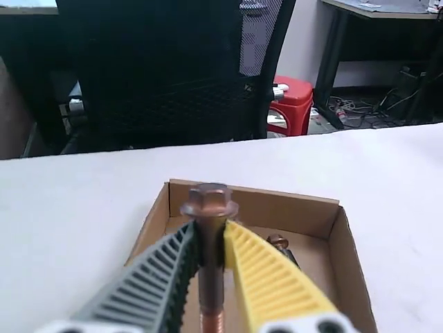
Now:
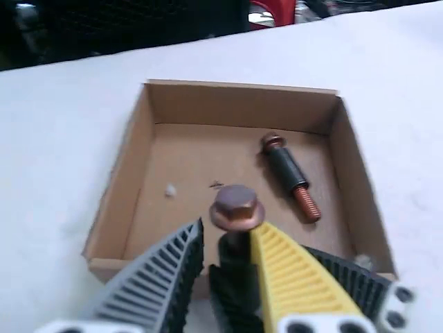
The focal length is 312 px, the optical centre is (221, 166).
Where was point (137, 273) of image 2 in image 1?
on the gripper
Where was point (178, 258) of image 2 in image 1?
on the gripper
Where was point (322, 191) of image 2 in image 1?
hidden
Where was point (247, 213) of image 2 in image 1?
moved
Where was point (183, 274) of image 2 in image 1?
on the gripper
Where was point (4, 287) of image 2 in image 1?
out of view
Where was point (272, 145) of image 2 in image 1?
[277, 243]
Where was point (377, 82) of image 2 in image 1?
[376, 196]
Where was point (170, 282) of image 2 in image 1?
on the gripper
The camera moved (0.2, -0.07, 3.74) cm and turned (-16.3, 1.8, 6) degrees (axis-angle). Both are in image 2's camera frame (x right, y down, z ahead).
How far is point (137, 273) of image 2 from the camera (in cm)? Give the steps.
In image 1: it moves with the camera, so can't triangulate
Depth ≈ 9.8 cm
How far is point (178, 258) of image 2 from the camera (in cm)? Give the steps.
In image 1: it moves with the camera, so can't triangulate
Depth ≈ 10.8 cm
